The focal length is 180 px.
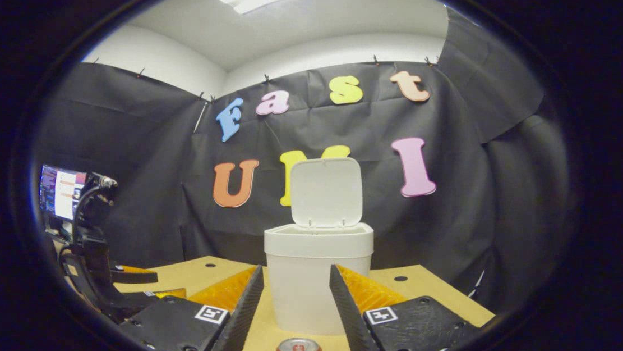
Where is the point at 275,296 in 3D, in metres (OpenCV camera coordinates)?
(-0.067, 0.268, 0.271)

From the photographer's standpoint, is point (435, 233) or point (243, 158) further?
point (243, 158)

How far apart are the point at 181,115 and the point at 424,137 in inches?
60.44

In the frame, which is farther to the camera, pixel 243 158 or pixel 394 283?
pixel 243 158

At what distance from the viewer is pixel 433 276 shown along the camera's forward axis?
489mm

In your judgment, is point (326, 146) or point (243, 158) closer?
point (326, 146)

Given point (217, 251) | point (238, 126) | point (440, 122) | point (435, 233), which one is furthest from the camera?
point (238, 126)

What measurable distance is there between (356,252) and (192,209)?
1091mm

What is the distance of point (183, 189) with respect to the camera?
39.24 inches

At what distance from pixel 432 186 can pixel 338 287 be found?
0.731 m

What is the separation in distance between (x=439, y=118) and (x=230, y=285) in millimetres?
1021

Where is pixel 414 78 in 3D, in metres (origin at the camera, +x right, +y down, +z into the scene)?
(0.616, -0.660, 0.781)

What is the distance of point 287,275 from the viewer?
270 mm

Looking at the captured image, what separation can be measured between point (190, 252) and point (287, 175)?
0.886 metres

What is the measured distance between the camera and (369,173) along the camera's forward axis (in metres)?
0.773

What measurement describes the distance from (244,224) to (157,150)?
2.563 ft

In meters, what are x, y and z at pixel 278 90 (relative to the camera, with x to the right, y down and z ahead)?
(-0.206, -0.648, 1.066)

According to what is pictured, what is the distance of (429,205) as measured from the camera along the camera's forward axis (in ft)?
2.141

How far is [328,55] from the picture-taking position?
3.851ft

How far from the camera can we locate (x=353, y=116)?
0.879 metres

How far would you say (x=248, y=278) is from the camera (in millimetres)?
108

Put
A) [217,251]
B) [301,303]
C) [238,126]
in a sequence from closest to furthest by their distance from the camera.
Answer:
[301,303] → [217,251] → [238,126]

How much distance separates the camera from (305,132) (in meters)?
0.923
